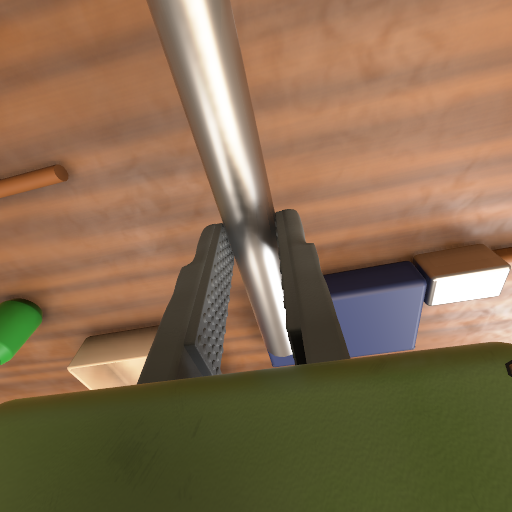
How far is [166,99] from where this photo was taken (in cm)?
25.0

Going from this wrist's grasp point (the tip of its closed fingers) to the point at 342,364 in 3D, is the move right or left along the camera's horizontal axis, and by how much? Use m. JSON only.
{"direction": "right", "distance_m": 0.016}

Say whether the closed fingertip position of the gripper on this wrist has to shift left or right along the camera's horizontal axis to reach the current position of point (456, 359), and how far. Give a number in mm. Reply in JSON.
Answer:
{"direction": "right", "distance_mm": 33}

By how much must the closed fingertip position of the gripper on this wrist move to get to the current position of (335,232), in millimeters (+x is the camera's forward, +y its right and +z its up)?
(189, 102, 11)

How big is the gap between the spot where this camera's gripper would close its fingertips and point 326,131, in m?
0.177

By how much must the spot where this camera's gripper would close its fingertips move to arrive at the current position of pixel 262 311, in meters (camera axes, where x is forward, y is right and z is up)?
(0.006, 0.005, -0.050)

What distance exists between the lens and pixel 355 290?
33.2 cm

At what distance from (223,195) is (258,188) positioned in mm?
15

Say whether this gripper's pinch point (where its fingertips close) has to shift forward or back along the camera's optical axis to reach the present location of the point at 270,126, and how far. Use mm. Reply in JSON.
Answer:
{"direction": "forward", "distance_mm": 118}

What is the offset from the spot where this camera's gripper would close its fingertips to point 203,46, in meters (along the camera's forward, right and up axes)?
(-0.064, -0.015, 0.046)

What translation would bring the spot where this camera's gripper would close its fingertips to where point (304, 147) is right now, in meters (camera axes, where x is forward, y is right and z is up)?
(0.130, 0.052, 0.095)

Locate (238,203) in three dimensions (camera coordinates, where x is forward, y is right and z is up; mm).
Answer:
(111, -7, 22)

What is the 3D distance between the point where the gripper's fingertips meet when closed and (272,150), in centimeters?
16.2

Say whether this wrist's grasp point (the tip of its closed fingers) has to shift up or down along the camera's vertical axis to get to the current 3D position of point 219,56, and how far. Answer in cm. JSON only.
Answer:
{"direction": "up", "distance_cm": 4.5}

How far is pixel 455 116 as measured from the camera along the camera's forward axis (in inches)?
10.15

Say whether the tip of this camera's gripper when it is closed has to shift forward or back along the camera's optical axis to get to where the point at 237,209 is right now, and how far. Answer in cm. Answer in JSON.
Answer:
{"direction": "back", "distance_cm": 3.2}

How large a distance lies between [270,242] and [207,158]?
47mm

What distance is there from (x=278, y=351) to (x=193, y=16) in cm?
16.6

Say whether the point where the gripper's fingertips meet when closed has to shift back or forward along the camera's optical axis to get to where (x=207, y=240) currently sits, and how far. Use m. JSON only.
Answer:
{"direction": "back", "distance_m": 0.029}

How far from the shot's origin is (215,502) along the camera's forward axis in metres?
0.034
